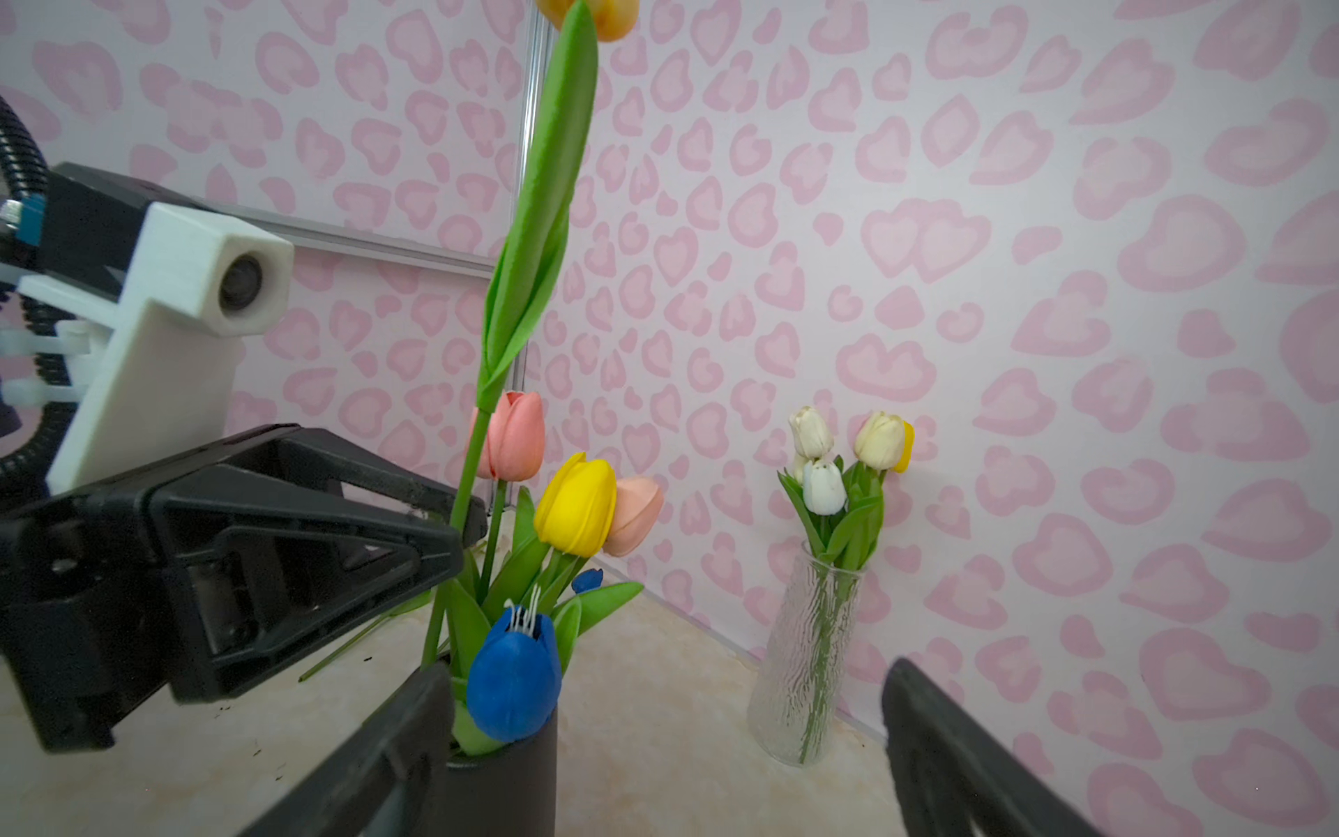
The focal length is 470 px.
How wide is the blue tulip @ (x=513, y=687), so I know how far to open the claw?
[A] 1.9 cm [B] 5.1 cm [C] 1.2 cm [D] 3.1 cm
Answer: [D] 3.1 cm
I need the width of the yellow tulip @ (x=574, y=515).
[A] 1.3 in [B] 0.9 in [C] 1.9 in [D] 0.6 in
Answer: [A] 1.3 in
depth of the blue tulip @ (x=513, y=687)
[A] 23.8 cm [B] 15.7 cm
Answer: [B] 15.7 cm
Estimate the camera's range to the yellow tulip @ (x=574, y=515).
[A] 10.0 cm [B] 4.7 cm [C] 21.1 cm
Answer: [C] 21.1 cm
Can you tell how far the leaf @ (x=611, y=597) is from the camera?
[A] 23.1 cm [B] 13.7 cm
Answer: [A] 23.1 cm
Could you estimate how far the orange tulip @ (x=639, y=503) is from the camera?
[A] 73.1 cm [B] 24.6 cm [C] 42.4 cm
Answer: [B] 24.6 cm
